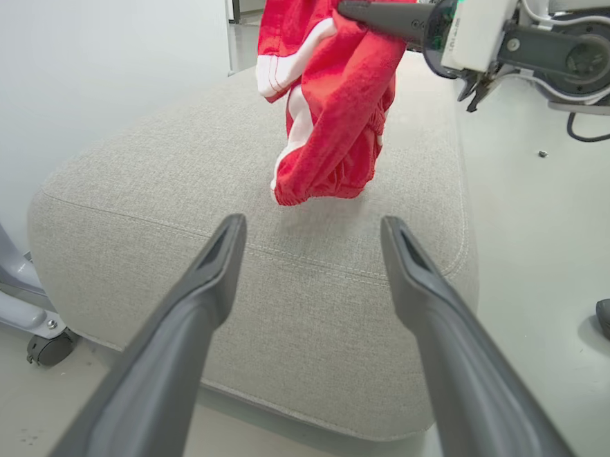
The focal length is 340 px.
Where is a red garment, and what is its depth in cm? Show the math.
Pixel: (328, 60)
Opposite edges: (256, 71), (393, 94)
Apparent size = √((393 − 256)² + (94 − 71)²) = 139 px
Actual size ≈ 10.6 cm
Distance = focal length × actual size / apparent size = 340 × 10.6 / 139 = 25.9 cm
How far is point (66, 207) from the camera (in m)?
0.381
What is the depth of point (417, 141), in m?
0.484
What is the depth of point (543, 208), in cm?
101.0
